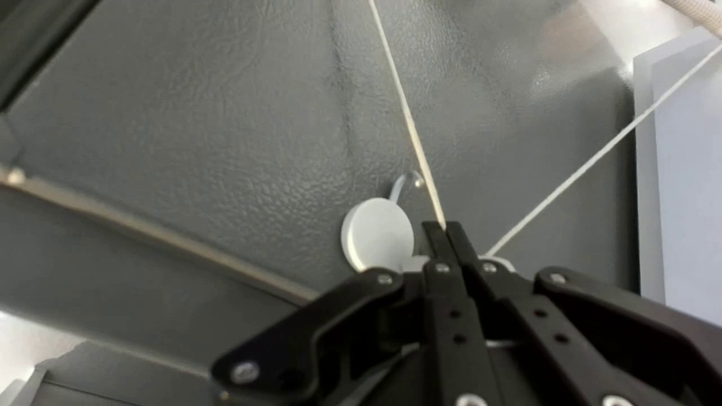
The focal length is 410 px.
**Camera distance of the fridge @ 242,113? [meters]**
0.158 m.

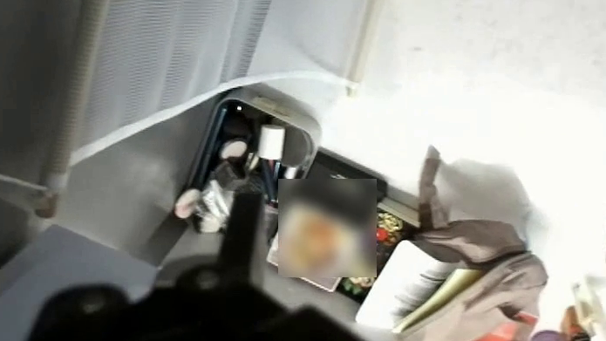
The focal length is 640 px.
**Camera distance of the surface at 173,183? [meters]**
0.867 m.

